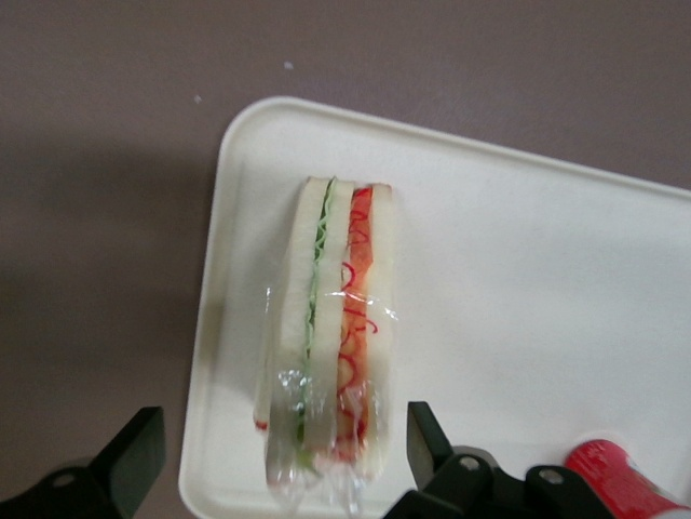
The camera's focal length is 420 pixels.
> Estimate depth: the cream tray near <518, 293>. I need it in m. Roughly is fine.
~0.26 m
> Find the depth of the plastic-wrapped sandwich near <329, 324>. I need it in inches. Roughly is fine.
~7 in
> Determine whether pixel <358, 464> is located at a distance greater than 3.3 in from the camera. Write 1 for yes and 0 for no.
1
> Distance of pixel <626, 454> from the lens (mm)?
~289 mm
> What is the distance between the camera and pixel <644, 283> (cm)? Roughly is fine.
~27 cm
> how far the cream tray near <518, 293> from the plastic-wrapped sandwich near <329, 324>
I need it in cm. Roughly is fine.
~14 cm
